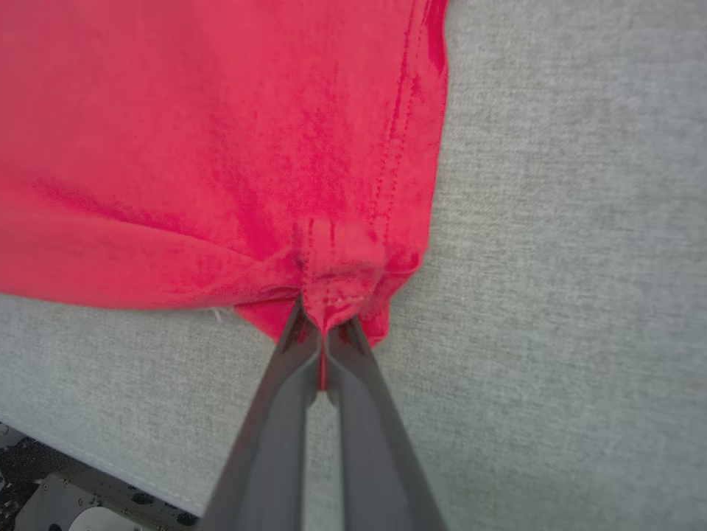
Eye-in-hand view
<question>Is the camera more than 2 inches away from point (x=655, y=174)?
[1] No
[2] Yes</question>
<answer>[2]</answer>
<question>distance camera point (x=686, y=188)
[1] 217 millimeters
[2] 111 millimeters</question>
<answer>[2]</answer>
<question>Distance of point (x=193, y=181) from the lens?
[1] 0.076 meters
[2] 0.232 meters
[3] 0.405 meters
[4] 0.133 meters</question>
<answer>[4]</answer>
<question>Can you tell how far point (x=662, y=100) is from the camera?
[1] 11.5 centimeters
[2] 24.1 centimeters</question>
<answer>[1]</answer>
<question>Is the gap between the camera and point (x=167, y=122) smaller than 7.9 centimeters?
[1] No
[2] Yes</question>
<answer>[1]</answer>
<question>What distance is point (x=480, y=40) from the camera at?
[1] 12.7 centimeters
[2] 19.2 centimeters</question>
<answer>[1]</answer>
